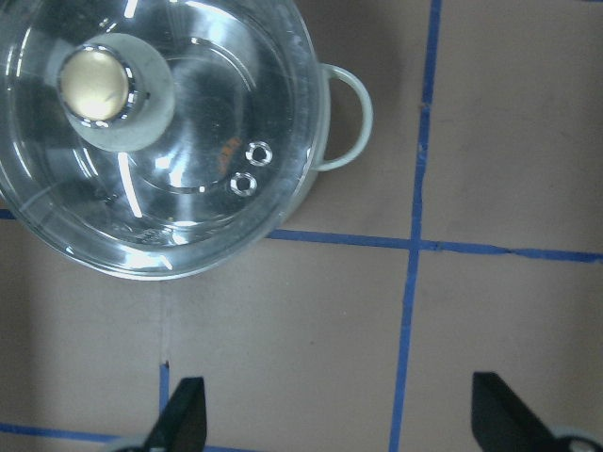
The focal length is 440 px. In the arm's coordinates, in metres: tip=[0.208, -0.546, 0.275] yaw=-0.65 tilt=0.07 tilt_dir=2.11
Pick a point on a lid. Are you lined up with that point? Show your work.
Lid: pixel (160, 121)
Where the gripper would land: (336, 266)
Gap right in the picture ~ -0.103 m
Gap up in the picture ~ 0.115 m
Picture right, in the arm's axes = (cos(yaw), sin(yaw)) = (cos(-0.65), sin(-0.65)) = (0.796, -0.605)
Picture up, in the arm's axes = (-sin(yaw), cos(yaw)) = (0.605, 0.796)
Move = gap right * picture right + gap up * picture up = -0.103 * (0.796, -0.605) + 0.115 * (0.605, 0.796) = (-0.012, 0.154) m
New position = tip + move = (0.208, -0.546) + (-0.012, 0.154) = (0.196, -0.392) m
Length of the move = sqrt((-0.012)**2 + 0.154**2) = 0.154 m
Lined up (within 0.02 m)? 0.154 >= 0.02, so no
